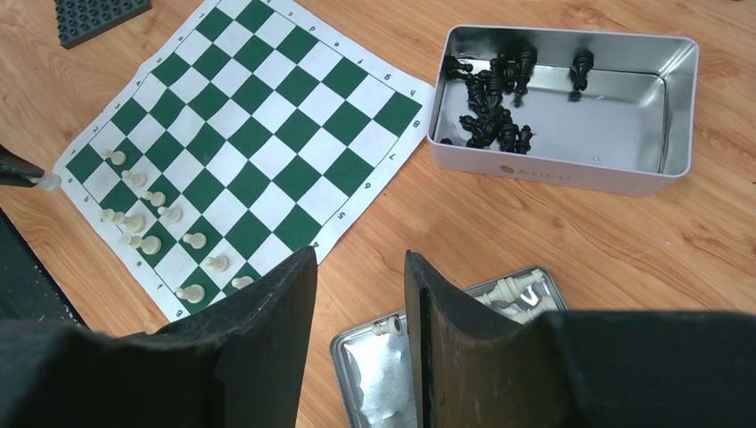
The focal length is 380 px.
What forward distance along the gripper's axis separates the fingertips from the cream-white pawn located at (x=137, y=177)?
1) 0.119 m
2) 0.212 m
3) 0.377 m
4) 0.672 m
2) 0.212 m
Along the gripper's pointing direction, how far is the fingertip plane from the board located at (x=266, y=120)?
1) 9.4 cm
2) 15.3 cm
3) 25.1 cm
3) 25.1 cm
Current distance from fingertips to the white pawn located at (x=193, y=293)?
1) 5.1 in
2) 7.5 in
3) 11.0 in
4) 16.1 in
3) 11.0 in
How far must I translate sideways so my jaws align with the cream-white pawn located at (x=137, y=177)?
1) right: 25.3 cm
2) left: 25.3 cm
2) left: 25.3 cm
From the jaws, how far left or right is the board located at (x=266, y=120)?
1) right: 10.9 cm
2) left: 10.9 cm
2) left: 10.9 cm
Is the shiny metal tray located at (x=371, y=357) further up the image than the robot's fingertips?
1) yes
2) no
2) no
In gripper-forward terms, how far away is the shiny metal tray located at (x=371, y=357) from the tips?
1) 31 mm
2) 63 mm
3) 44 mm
1) 31 mm
